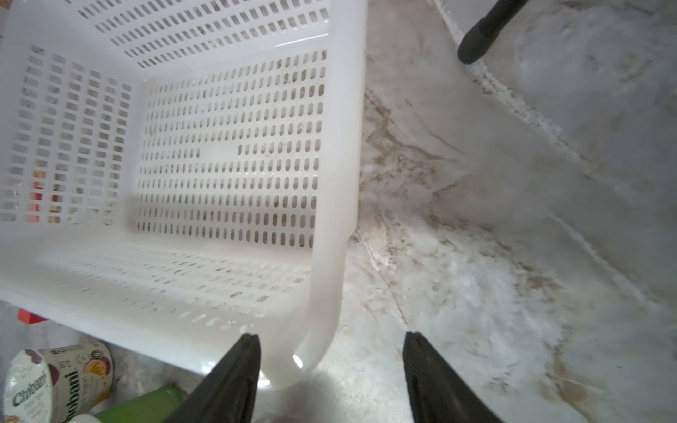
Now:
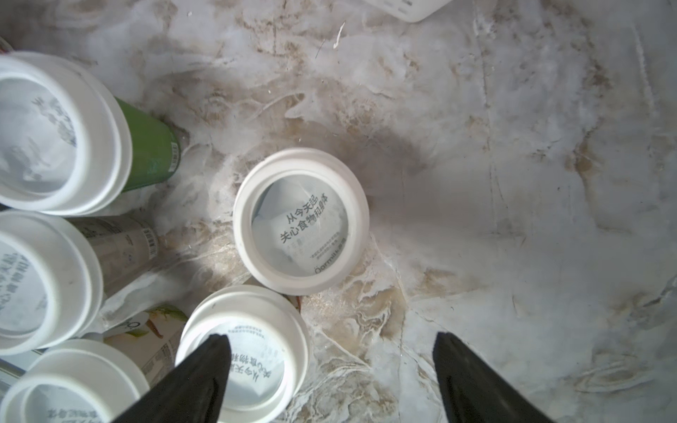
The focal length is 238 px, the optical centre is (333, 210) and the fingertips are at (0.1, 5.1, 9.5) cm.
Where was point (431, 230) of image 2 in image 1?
out of view
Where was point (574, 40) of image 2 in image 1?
[483, 248]
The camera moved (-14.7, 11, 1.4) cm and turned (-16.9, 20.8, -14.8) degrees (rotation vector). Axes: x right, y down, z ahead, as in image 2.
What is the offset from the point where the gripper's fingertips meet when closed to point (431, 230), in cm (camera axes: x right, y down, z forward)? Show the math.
Match in image 1: out of view, so can't triangulate
Estimated depth ≈ 19.6 cm
Right of the camera = (x - centre x) × depth / focal length = (431 - 333) × 19.6 / 238 = 8.1 cm
Down from the camera = (y - centre y) × depth / focal length = (230 - 210) × 19.6 / 238 = 1.6 cm
Offset = (right, down, depth) - fingertips = (8.1, 1.6, 19.6) - (0.1, 5.1, 9.5) = (8.0, -3.5, 10.1) cm
Between the fingers? no
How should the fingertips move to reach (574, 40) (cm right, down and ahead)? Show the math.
Match in image 1: (483, 248)
Lens distortion: small
Corrected for the turn = (483, 248) rotated by (16.9, -20.8, 14.8) degrees = (376, 198)
Disparity in x = 376 - 574 = -198 px
Pixels from centre = 376 - 333 = 43 px
Depth = (focal length × move right - pixels from centre × move ahead) / disparity = (238 × (-14.7) - 43 × 1.4) / (-198) = (-3498.6 - 60.2) / (-198) = -3558.8 / (-198) = 18.0 cm
Right of the camera ≈ 18.4 cm
Down from the camera ≈ -12.1 cm
Offset = (right, down, depth) - fingertips = (18.4, -12.1, 18.0) - (0.1, 5.1, 9.5) = (18.3, -17.2, 8.5) cm
Between the fingers? no
